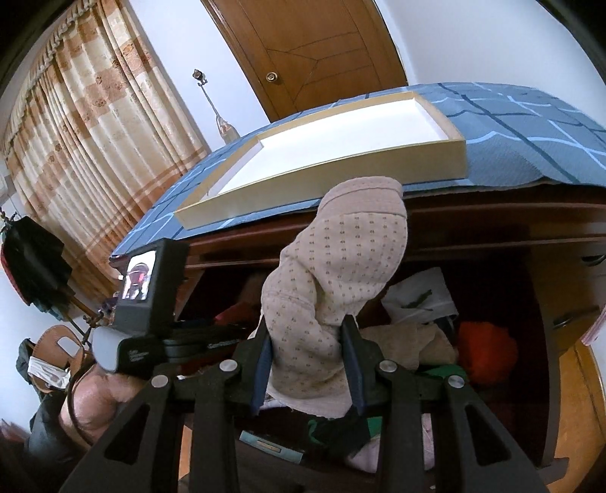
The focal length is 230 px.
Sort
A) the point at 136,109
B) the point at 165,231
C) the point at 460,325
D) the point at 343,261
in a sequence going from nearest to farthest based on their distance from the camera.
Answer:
the point at 343,261 → the point at 460,325 → the point at 165,231 → the point at 136,109

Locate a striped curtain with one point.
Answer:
(95, 133)

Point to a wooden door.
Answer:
[314,49]

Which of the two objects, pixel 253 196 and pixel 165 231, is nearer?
pixel 253 196

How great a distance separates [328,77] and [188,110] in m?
0.857

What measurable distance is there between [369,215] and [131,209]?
182.4cm

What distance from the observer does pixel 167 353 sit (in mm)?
139

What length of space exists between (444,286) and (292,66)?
1.344 metres

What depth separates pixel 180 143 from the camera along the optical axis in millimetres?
1083

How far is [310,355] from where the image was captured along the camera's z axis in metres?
0.102

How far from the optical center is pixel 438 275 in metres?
0.238

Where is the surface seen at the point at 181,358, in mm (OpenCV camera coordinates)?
(-92, 72, 143)

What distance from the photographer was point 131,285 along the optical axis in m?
0.164

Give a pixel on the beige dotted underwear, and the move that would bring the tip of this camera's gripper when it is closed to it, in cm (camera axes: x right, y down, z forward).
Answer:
(341, 281), offset (1.6, -2.7, -2.0)

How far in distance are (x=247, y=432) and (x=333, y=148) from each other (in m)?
0.303

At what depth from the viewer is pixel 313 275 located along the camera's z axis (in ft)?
0.356

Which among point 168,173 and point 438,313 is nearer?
point 438,313

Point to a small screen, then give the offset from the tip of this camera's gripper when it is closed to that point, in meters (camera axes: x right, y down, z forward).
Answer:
(140, 281), offset (-0.139, -0.020, 0.029)

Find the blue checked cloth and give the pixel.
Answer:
(530, 125)

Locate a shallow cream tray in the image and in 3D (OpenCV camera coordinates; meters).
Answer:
(341, 171), at (0.025, -0.064, 0.156)

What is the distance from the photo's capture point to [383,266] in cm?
10.8

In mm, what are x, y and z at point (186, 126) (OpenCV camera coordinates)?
(-708, -800, 1072)

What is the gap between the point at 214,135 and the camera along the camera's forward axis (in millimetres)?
1208
